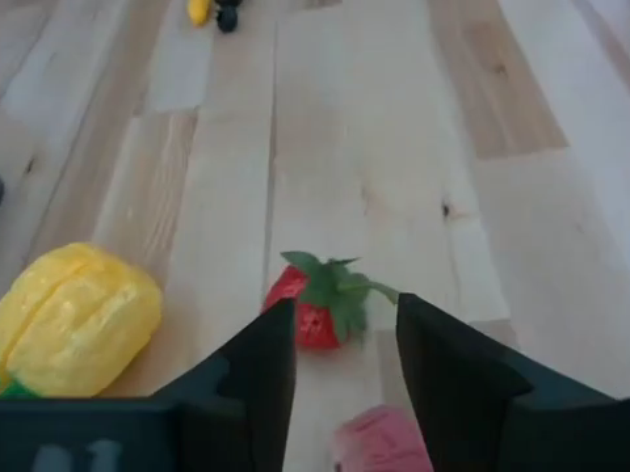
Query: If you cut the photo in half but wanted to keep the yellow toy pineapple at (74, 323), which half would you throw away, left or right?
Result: right
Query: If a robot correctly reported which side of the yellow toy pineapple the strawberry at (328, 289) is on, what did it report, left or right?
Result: right
